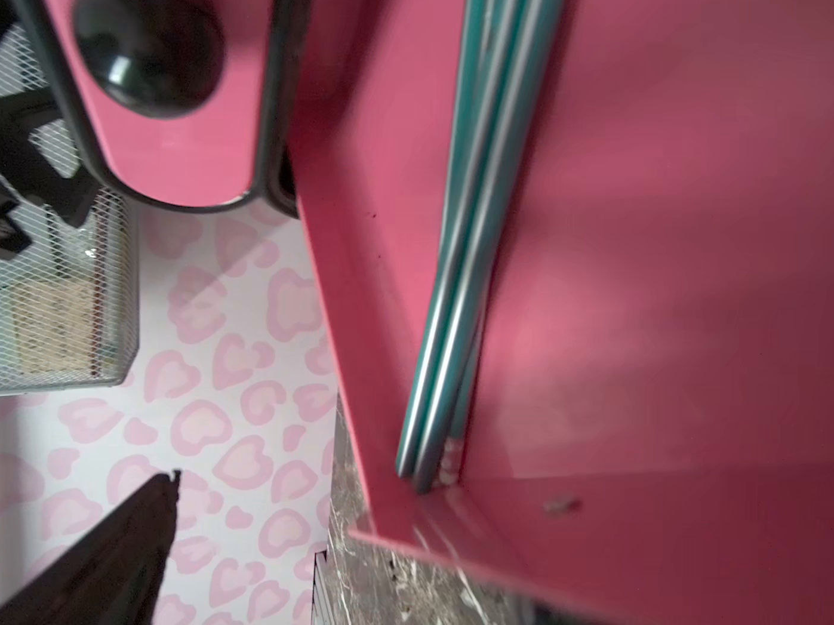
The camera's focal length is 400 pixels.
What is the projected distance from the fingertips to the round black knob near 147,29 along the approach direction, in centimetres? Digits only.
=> 3.4
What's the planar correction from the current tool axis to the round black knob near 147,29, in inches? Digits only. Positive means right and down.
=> -2.0, -3.6
